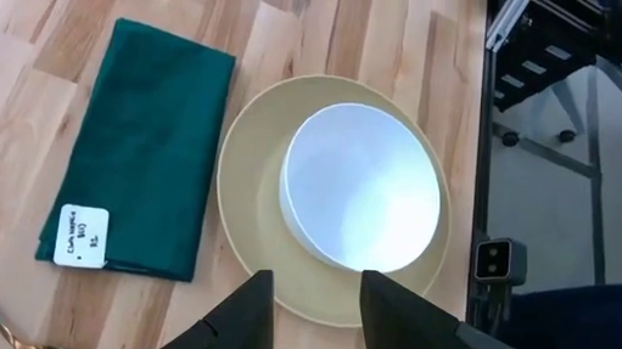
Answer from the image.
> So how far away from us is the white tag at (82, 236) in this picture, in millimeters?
311mm
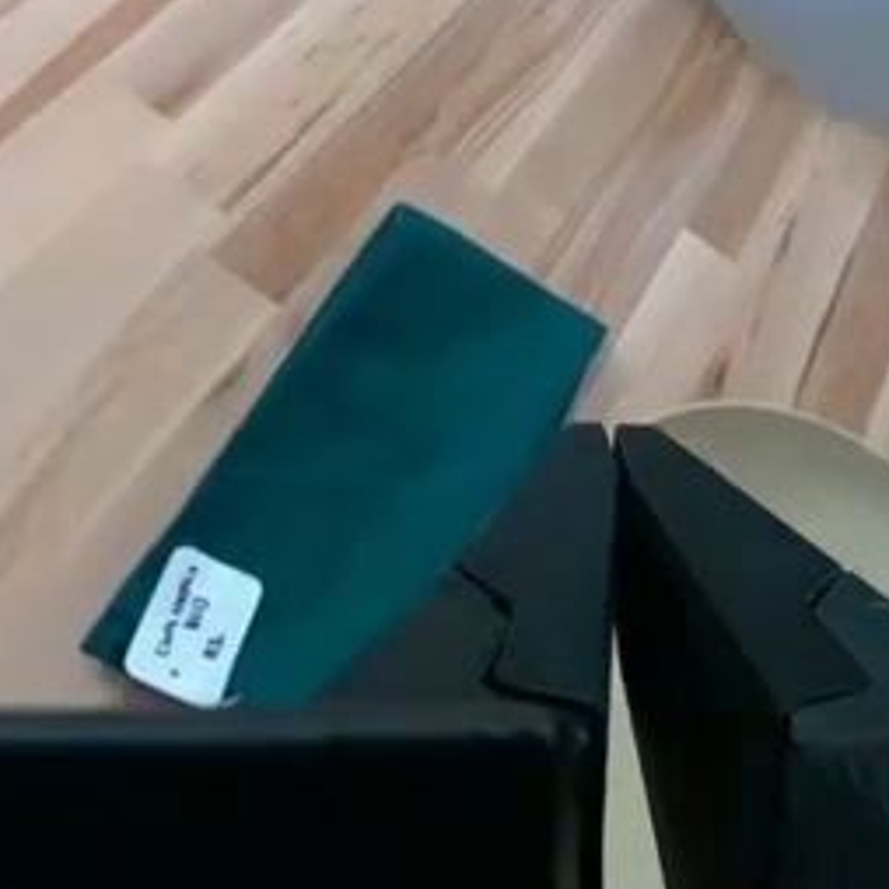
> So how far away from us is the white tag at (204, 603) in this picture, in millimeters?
400mm
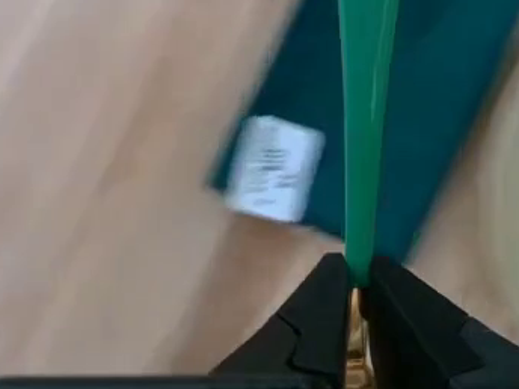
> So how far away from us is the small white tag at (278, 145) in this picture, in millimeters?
256mm
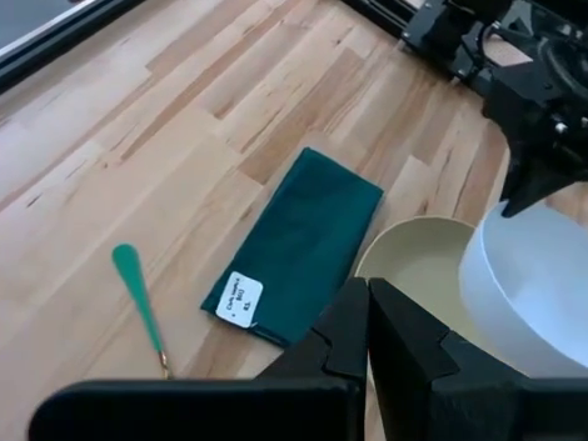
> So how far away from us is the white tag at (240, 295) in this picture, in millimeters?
399mm
